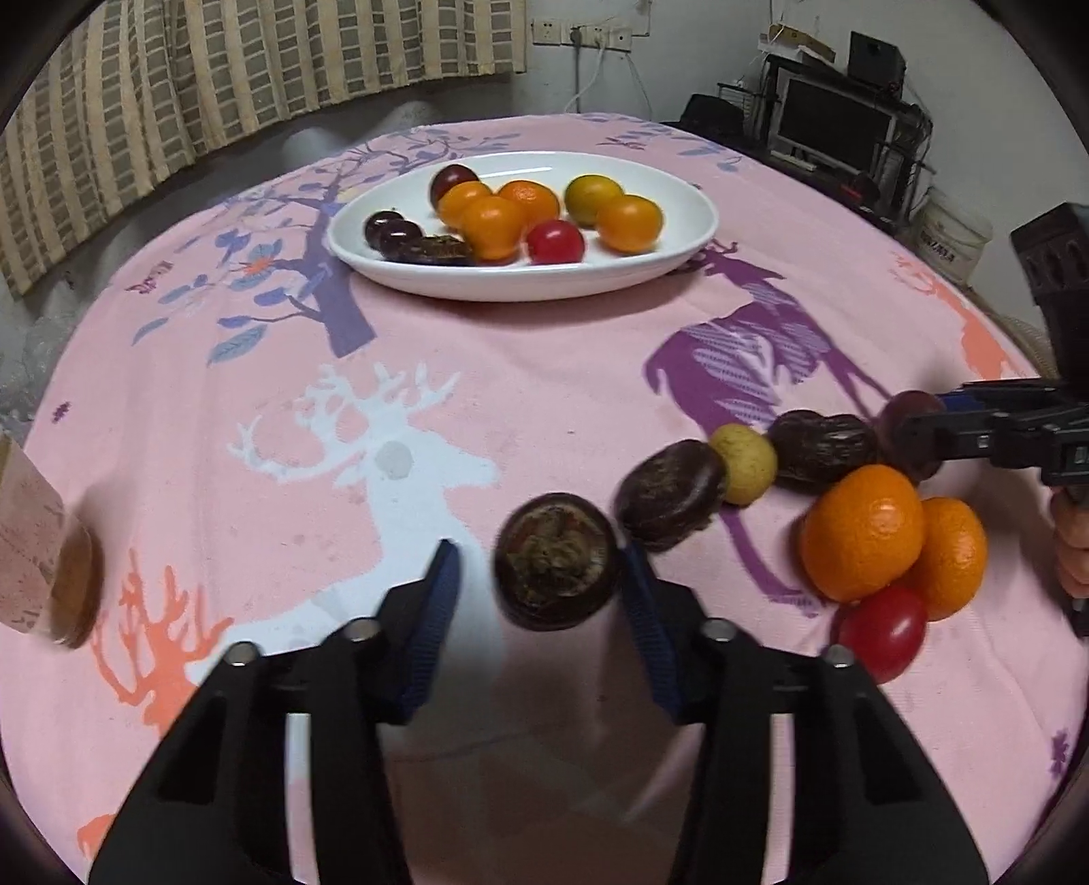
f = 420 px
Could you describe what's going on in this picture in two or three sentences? A gripper's two dark fingers reach over a table covered with a pink cloth printed with deer and trees, with a round dark brown item between them. More fruit-like items in orange, red, yellow-green and dark brown sit to the right, where a second black gripper is touching one, and a white dish further back holds a similar assortment. Behind the table are a checked curtain, wall sockets and a screen on a black stand.
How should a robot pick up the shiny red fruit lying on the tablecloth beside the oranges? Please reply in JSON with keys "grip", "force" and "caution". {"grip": "close the fingers on two opposite sides of the fruit", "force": "gentle, just enough to stop it slipping", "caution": "it touches the orange fruit, so avoid knocking that and making it roll"}
How far does the camera sit from the pink deer-print tabletop located at 545,409? 160 mm from the camera.
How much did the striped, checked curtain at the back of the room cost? I can't tell what the curtain cost from a photo.
Width of the shrivelled brown passion fruit located at 557,560 please. I'd put it at 35 mm.
